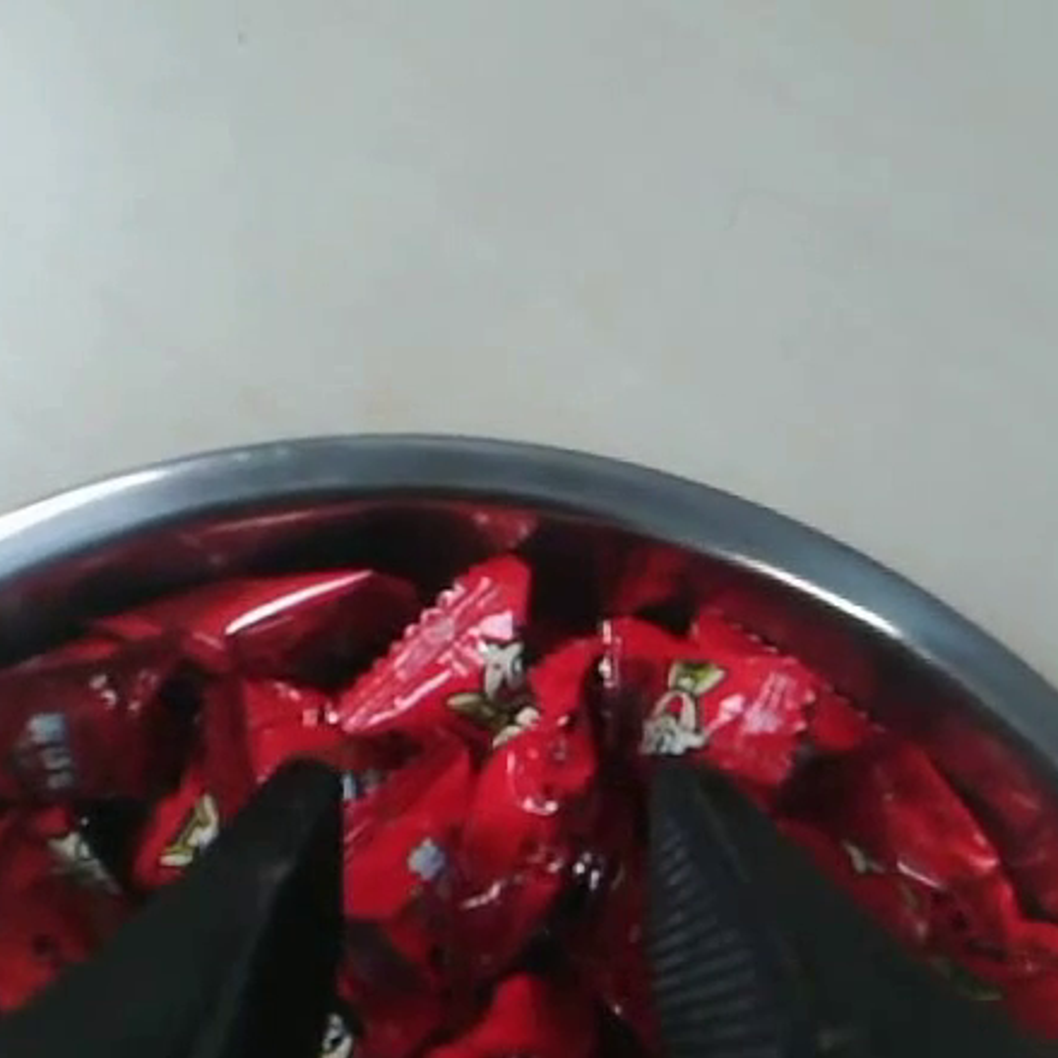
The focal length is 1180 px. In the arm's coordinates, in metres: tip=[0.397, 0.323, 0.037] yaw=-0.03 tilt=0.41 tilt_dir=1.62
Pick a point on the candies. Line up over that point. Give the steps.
Candies: pixel (472, 698)
Where the gripper would land: (502, 796)
Error right in the picture: about -0.003 m
Error up in the picture: about 0.012 m
Picture right, in the arm's axes = (cos(yaw), sin(yaw)) = (cos(-0.03), sin(-0.03)) = (1.000, -0.030)
Picture up, in the arm's axes = (-sin(yaw), cos(yaw)) = (0.030, 1.000)
Move = error right * picture right + error up * picture up = -0.003 * (1.000, -0.030) + 0.012 * (0.030, 1.000) = (-0.003, 0.012) m
New position = tip + move = (0.397, 0.323) + (-0.003, 0.012) = (0.394, 0.335) m
Length of the move = sqrt((-0.003)^2 + 0.012^2) = 0.012 m
Lined up before the move (within 0.02 m)? 0.012 < 0.02, so yes
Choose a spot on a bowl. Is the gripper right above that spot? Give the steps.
Bowl: pixel (462, 460)
Where the gripper would land: (502, 796)
Error right in the picture: about -0.005 m
Error up in the picture: about 0.041 m
Picture right, in the arm's axes = (cos(yaw), sin(yaw)) = (cos(-0.03), sin(-0.03)) = (1.000, -0.030)
Picture up, in the arm's axes = (-sin(yaw), cos(yaw)) = (0.030, 1.000)
Move = error right * picture right + error up * picture up = -0.005 * (1.000, -0.030) + 0.041 * (0.030, 1.000) = (-0.004, 0.041) m
New position = tip + move = (0.397, 0.323) + (-0.004, 0.041) = (0.393, 0.364) m
Length of the move = sqrt((-0.004)^2 + 0.041^2) = 0.041 m
Lined up (within 0.02 m)? 0.041 >= 0.02, so no
